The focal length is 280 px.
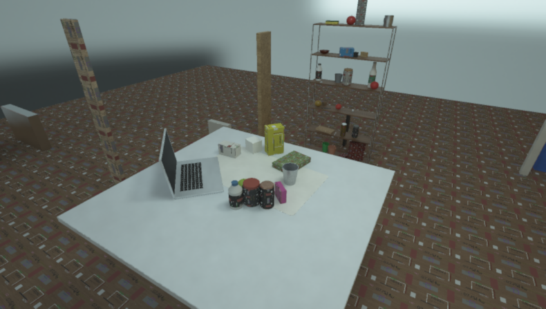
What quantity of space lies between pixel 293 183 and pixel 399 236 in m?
1.111

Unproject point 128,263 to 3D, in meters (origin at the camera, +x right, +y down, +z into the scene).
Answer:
(-0.531, 0.401, 1.033)

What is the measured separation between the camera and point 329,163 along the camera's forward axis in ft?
5.440

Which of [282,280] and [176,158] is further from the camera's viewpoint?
[176,158]

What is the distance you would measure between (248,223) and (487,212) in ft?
7.088

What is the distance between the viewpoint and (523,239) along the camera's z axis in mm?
2042

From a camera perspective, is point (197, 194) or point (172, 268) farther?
point (197, 194)

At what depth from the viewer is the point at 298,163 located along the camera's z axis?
158.9 centimetres

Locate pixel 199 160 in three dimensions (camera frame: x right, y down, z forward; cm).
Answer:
(-43.4, 3.6, 165.7)

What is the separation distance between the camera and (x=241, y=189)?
127.1cm

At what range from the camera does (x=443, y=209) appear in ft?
7.646

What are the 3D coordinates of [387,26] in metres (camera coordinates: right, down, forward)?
(0.938, -1.055, 2.308)

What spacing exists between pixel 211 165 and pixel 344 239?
0.845m

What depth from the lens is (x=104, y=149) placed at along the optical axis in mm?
2287

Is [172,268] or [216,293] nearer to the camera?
[216,293]

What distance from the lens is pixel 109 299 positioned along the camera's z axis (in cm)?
162.1

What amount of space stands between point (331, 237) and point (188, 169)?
86.6 cm

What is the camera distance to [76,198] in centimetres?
243.0

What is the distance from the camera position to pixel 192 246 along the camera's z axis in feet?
3.613

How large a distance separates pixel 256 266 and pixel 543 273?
1.969 metres

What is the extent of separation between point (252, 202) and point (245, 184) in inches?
3.61

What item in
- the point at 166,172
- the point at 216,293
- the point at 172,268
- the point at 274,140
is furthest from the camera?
the point at 274,140

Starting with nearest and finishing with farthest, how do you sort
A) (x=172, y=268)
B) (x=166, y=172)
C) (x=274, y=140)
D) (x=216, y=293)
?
1. (x=216, y=293)
2. (x=172, y=268)
3. (x=166, y=172)
4. (x=274, y=140)
